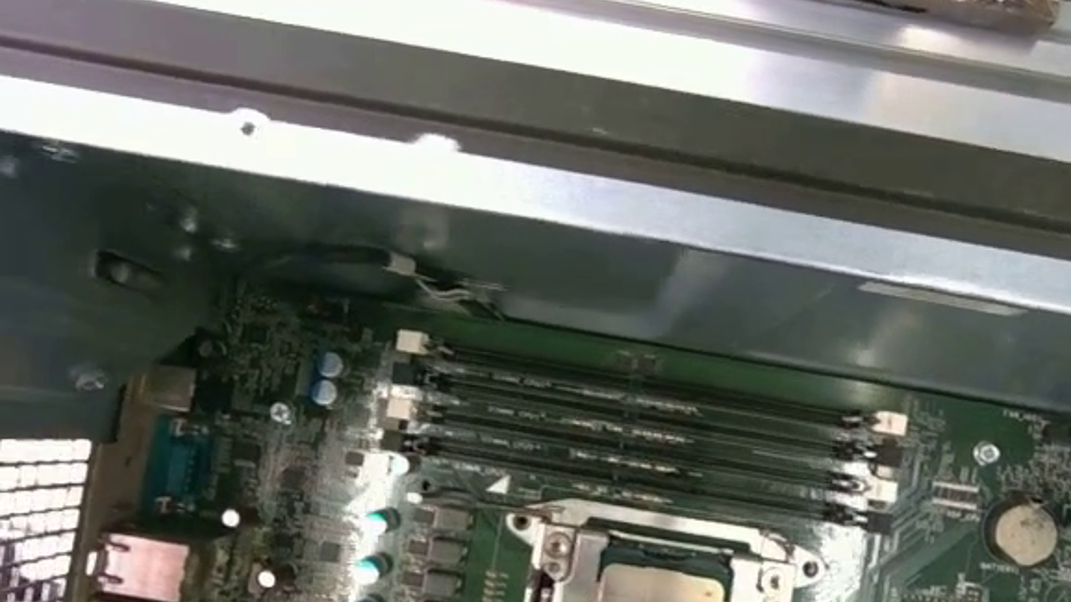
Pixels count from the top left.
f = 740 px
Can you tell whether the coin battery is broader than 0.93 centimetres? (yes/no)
yes
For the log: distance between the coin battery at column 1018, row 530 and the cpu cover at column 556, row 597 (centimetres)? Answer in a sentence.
The estimated distance from the cpu cover to the coin battery is 15 centimetres.
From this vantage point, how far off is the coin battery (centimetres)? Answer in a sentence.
The coin battery has a depth from the camera of 23 centimetres.
